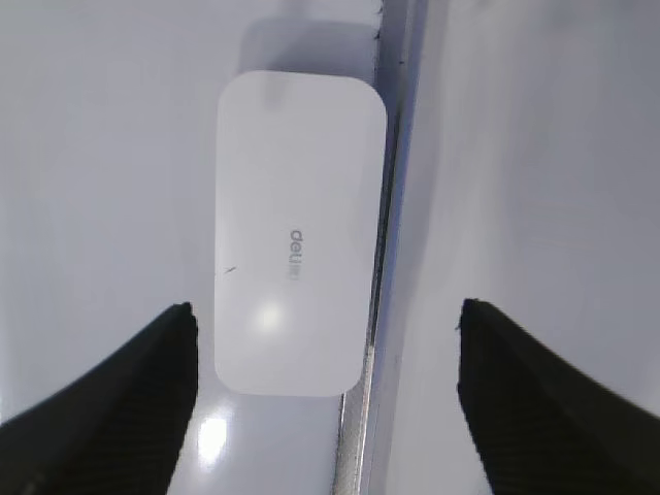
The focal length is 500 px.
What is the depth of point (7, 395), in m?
0.246
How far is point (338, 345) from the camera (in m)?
0.221
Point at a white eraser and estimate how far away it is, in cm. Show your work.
Pixel: (301, 136)
Edge pixels: (282, 394), (305, 75)
Size in pixels = √((305 - 282)² + (394 - 75)²) = 320 px
Actual size ≈ 13.6 cm
Distance = focal length · actual size / size in pixels = 500 · 13.6 / 320 = 21.2 cm
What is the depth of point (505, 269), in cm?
24.1
